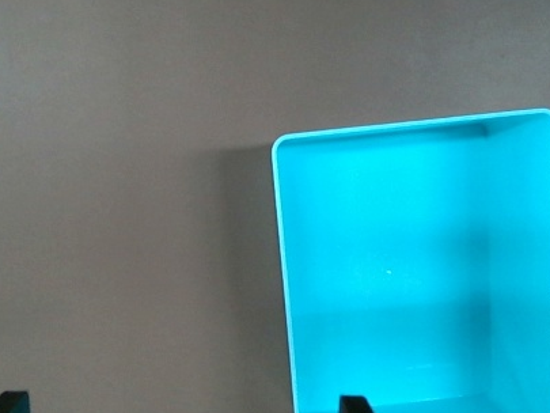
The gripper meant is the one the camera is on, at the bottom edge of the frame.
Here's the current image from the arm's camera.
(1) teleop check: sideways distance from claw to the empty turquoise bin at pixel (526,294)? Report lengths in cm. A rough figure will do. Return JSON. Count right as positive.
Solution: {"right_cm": 30}
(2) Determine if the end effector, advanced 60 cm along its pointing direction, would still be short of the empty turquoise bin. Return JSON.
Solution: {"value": false}
